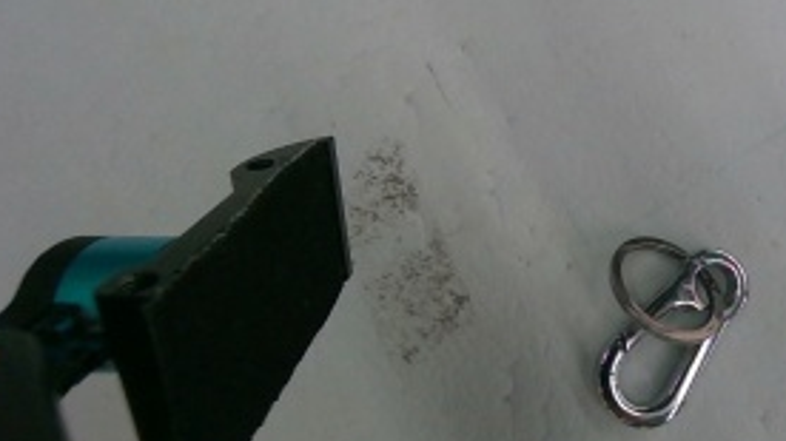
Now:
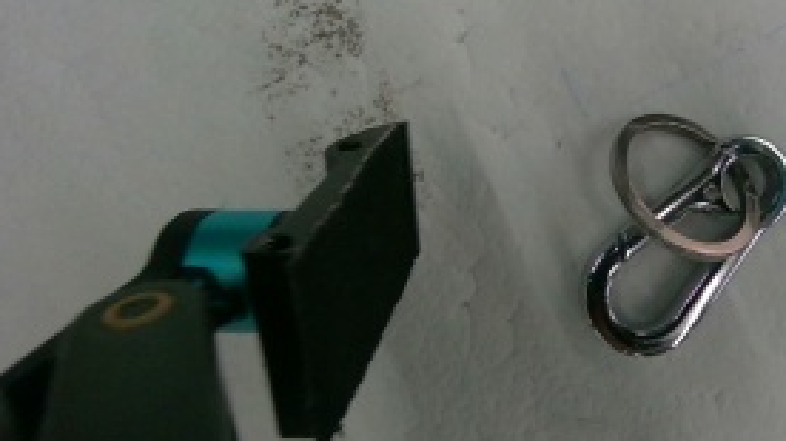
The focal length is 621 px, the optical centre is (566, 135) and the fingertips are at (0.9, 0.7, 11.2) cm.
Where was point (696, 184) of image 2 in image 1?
[674, 288]
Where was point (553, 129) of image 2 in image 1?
[564, 255]
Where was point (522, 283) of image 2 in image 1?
[549, 377]
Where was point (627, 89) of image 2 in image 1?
[617, 221]
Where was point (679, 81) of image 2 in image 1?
[654, 211]
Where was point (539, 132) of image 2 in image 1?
[554, 258]
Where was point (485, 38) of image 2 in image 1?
[509, 190]
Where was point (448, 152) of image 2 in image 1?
[487, 278]
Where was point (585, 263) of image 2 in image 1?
[596, 356]
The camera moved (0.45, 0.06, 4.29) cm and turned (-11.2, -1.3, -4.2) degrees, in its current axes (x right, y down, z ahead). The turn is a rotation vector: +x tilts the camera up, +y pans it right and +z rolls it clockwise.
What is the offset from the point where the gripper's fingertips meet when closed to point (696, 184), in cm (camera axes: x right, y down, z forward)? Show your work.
Match in image 1: (674, 288)
Lens distortion: small
Without the rotation = (674, 288) rotated by (11.2, 1.3, 4.2) degrees = (678, 172)
Disparity in x = 678 - 696 = -18 px
Pixels from centre = 678 - 566 = 112 px
Depth = (focal length × move right - pixels from centre × move ahead) / disparity = (621 × 0.45 - 112 × 4.29) / (-18) = (279.45 - 480.48) / (-18) = -201.03 / (-18) = 11.2 cm
Right of the camera = (x - centre x) × depth / focal length = (696 - 566) × 11.2 / 621 = 2.3 cm
Down from the camera = (y - centre y) × depth / focal length = (184 - 135) × 11.2 / 621 = 0.9 cm
Offset = (right, down, depth) - fingertips = (2.3, 0.9, 11.2) - (0.9, 0.7, 11.2) = (1.4, 0.2, 0.0) cm
Would closing now pinch that exact spot? yes
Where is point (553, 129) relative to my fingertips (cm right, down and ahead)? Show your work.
Match in image 1: (564, 255)
Lens distortion: small
Without the rotation = (564, 255) rotated by (11.2, 1.3, 4.2) degrees = (574, 132)
Disparity in x = 574 - 553 = 21 px
Pixels from centre = 574 - 566 = 8 px
Depth = (focal length × move right - pixels from centre × move ahead) / disparity = (621 × 0.45 - 8 × 4.29) / 21 = (279.45 - 34.32) / 21 = 245.13 / 21 = 11.7 cm
Right of the camera = (x - centre x) × depth / focal length = (553 - 566) × 11.7 / 621 = -0.2 cm
Down from the camera = (y - centre y) × depth / focal length = (129 - 135) × 11.7 / 621 = -0.1 cm
Offset = (right, down, depth) - fingertips = (-0.2, -0.1, 11.7) - (0.9, 0.7, 11.2) = (-1.1, -0.8, 0.5) cm
Would closing now pinch that exact spot? maybe
